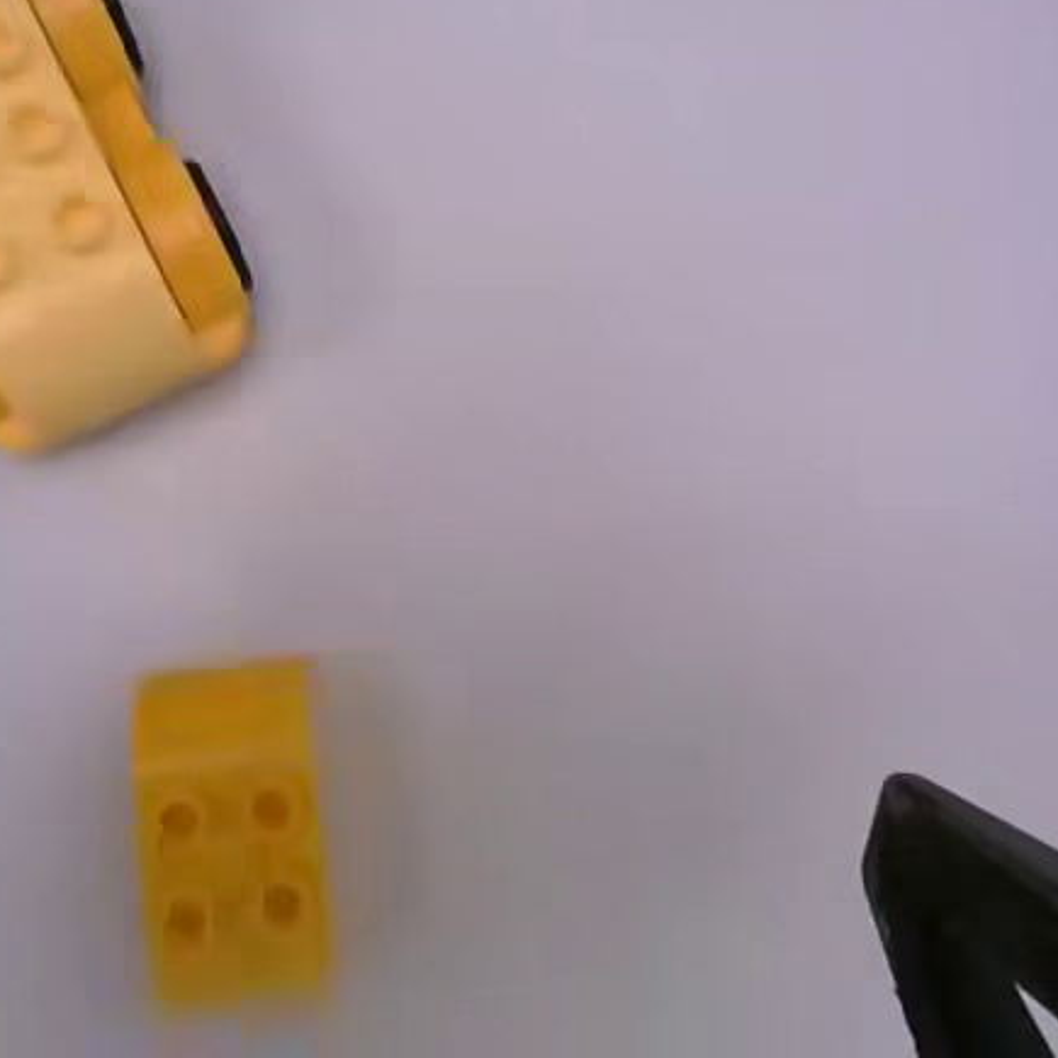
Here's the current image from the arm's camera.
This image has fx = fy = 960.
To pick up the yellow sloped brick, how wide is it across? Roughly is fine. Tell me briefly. 3 centimeters or so.
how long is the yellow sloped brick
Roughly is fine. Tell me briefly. Maybe 6 centimeters.
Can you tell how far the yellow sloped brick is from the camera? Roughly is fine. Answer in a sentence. It's 16 centimeters away.
